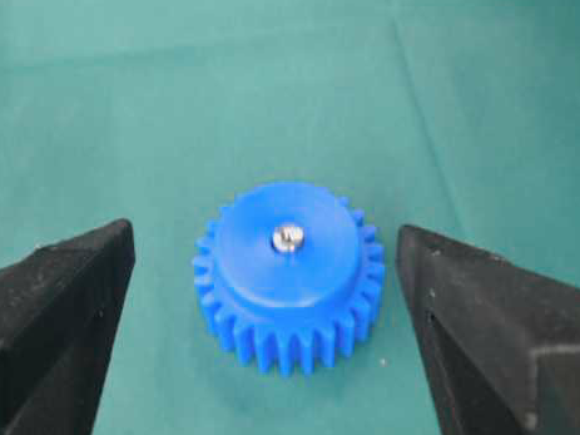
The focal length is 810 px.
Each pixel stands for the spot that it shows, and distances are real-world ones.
Query: How long would a straight line from the spot at pixel (x=331, y=231) to the spot at pixel (x=194, y=136) be?
Result: 11.6 cm
Query: camera to the gear distance pls
Result: 31.5 cm
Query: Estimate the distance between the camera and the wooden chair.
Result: no wooden chair in this image
